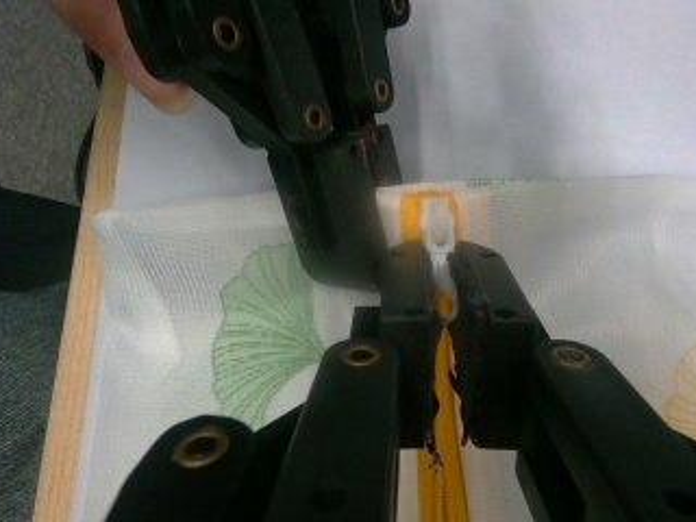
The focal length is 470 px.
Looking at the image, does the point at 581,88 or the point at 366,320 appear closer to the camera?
the point at 366,320

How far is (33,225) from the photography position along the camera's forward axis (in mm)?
281

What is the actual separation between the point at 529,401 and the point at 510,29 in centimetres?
15.4

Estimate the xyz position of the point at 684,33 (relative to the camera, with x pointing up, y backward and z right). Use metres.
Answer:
(0.091, -0.176, 0.134)

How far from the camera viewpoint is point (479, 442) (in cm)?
7.7

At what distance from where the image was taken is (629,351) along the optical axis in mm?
132

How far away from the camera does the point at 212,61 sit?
0.091 m

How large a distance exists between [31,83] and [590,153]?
3.386ft

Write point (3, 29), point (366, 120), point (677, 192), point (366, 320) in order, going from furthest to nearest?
point (3, 29), point (677, 192), point (366, 120), point (366, 320)

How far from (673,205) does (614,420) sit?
12.5 cm

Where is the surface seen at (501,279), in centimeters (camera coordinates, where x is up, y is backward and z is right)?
(-0.3, -8.1, 2.7)

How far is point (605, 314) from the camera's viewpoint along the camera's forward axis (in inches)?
5.39

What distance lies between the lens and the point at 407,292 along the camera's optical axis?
8.0cm

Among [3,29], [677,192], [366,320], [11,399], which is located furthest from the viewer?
[3,29]

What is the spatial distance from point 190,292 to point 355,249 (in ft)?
0.191

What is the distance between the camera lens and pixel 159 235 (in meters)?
0.147

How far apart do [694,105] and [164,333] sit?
7.78 inches

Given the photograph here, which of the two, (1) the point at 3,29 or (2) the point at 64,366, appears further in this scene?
(1) the point at 3,29

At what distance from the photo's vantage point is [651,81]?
16.6cm

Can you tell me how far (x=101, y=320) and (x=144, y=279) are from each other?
0.053 feet

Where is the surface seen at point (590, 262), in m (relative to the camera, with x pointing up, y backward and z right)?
(0.000, -0.141, 0.076)

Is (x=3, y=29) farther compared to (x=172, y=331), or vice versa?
(x=3, y=29)

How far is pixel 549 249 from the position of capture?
0.441 ft
